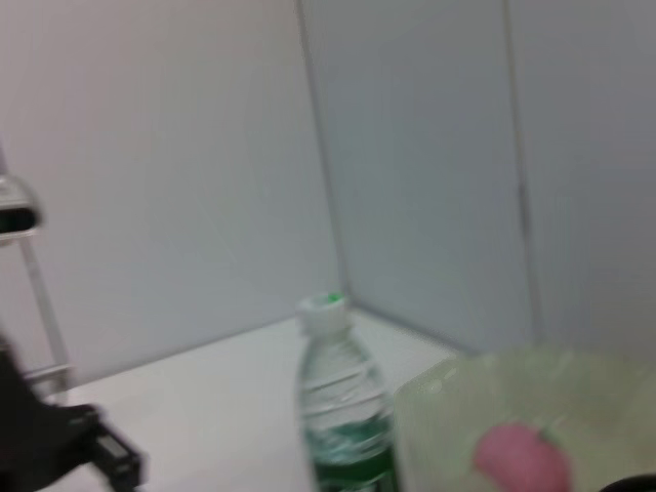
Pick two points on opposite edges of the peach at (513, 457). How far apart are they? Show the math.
Physical size ≈ 5.9 cm
Endpoints: (474, 457), (567, 457)
Size in pixels = 567 - 474 = 93 px
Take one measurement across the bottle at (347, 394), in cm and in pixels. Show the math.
Physical size ≈ 5.7 cm
Endpoints: (297, 400), (388, 390)
Size in pixels = sqrt((388 - 297)^2 + (400 - 390)^2) = 92 px
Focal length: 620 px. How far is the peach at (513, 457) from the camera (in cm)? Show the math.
Distance = focal length * physical size / size in pixels = 620 * 5.9 / 93 = 39.3 cm
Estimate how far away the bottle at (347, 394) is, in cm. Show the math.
Distance = focal length * physical size / size in pixels = 620 * 5.7 / 92 = 38.4 cm
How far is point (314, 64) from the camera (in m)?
0.835
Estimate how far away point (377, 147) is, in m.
0.749
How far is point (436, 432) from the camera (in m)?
0.502
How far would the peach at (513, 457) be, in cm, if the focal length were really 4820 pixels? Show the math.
Distance = focal length * physical size / size in pixels = 4820 * 5.9 / 93 = 305.8 cm
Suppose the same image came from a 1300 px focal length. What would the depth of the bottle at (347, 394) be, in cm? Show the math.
Distance = focal length * physical size / size in pixels = 1300 * 5.7 / 92 = 80.5 cm
